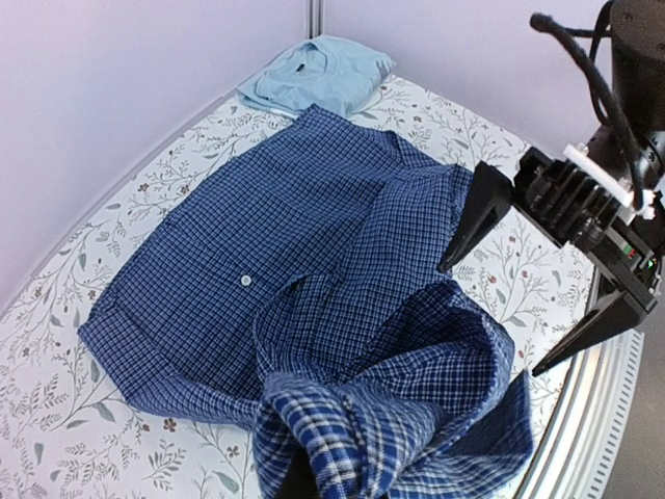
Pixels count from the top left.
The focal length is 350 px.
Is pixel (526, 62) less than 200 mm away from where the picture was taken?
No
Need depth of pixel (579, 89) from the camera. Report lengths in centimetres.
49.7 cm or so.
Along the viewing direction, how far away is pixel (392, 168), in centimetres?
Its depth is about 51.8 cm.
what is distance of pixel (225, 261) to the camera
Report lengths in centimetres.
It's roughly 43.8 cm from the lens.
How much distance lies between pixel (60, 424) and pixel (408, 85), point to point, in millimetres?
approx 813 mm
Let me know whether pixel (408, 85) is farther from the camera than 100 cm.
No
